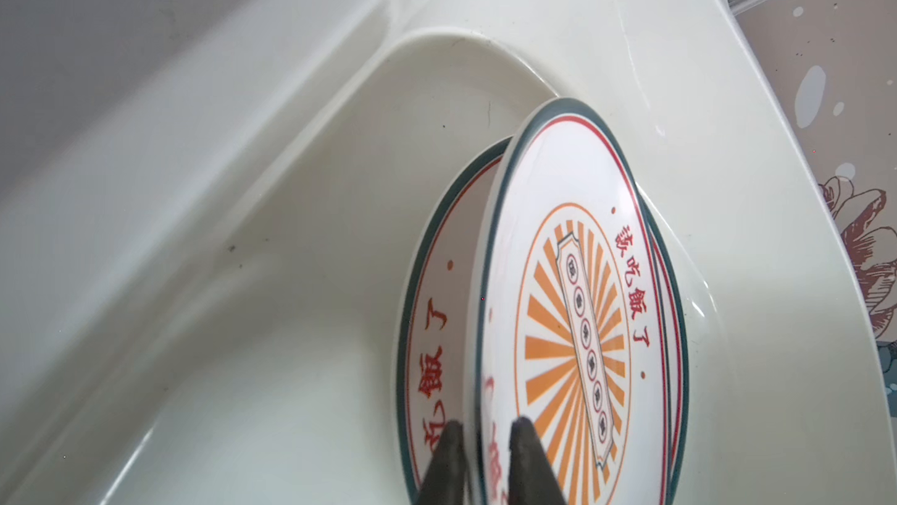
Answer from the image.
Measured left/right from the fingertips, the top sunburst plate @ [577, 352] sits 36 millimeters to the right.
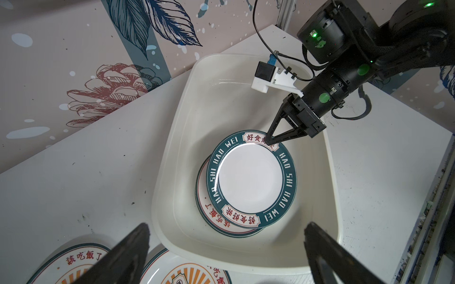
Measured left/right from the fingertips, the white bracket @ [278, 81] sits 95 millimeters to the right.
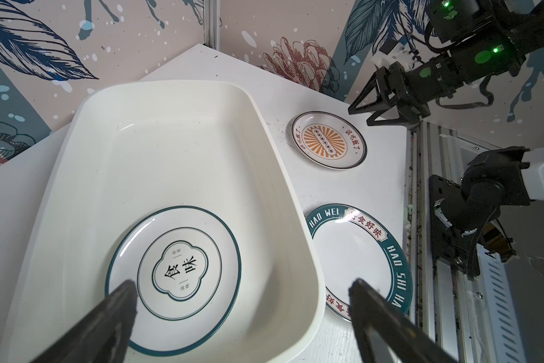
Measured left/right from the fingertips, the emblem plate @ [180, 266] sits 88 millimeters to the left.
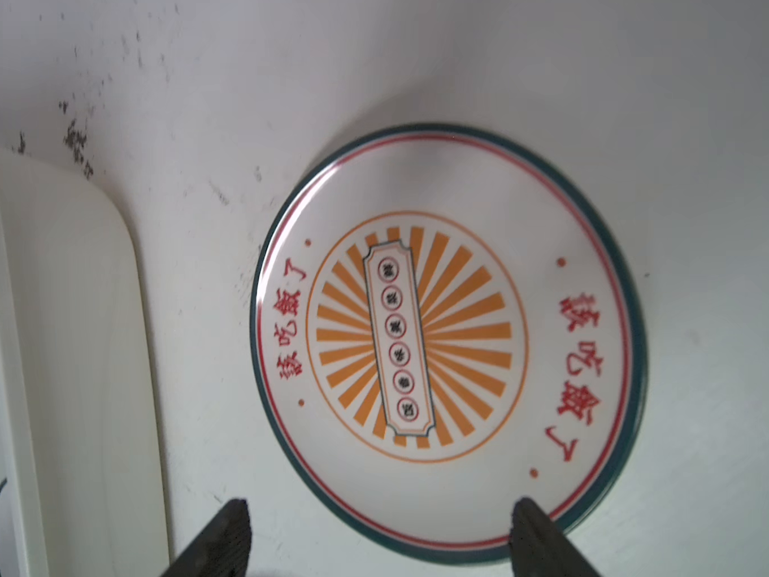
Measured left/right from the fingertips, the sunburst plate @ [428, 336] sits 24 millimeters to the right.
